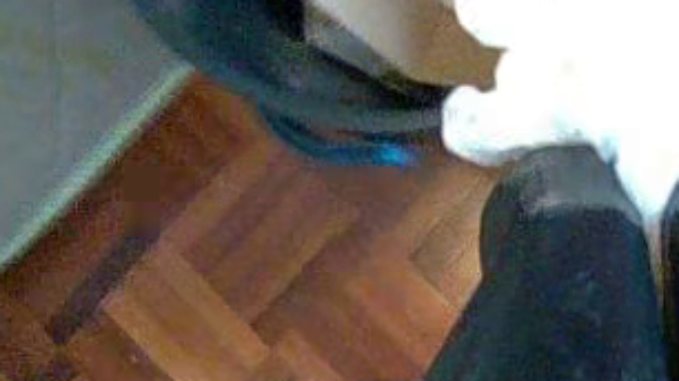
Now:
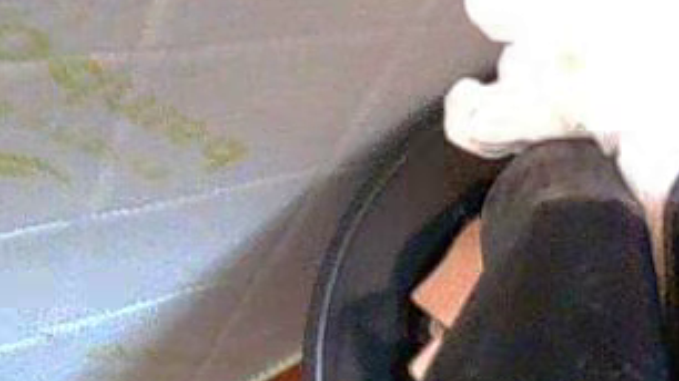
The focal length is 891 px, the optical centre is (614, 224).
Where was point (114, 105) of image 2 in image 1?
out of view
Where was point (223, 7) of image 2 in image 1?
out of view
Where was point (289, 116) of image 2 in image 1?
out of view
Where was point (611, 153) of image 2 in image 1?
moved
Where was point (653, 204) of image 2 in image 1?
moved
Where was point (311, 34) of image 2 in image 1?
out of view
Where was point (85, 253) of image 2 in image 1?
out of view
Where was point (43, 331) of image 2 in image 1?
out of view
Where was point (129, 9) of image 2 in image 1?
out of view
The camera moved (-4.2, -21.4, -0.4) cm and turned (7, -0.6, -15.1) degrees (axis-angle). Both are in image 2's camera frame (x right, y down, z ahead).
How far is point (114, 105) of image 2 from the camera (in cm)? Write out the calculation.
In image 1: out of view, so can't triangulate
Estimated depth ~ 28.7 cm
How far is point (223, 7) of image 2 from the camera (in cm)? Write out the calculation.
In image 1: out of view, so can't triangulate
Estimated depth ~ 27.4 cm
